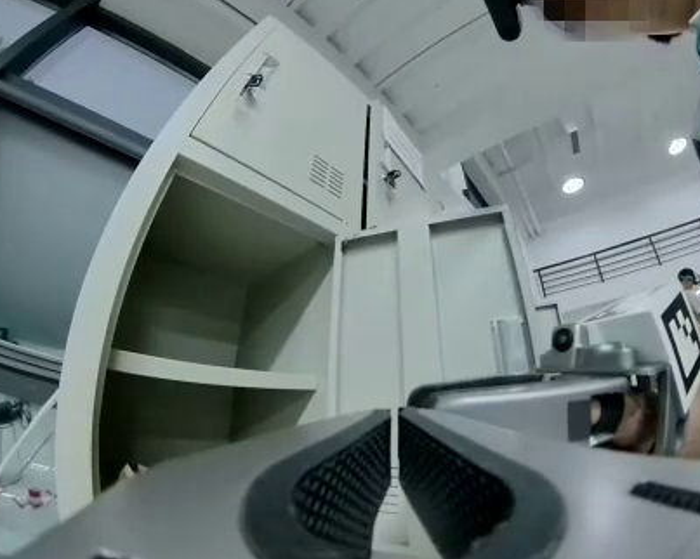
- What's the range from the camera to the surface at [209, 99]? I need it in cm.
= 29
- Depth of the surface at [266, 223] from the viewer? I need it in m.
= 0.38
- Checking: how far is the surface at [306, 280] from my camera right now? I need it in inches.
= 18
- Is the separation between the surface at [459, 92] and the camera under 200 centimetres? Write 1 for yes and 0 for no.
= 1
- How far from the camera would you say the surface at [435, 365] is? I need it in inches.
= 11
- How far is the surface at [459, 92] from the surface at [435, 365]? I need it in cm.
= 183
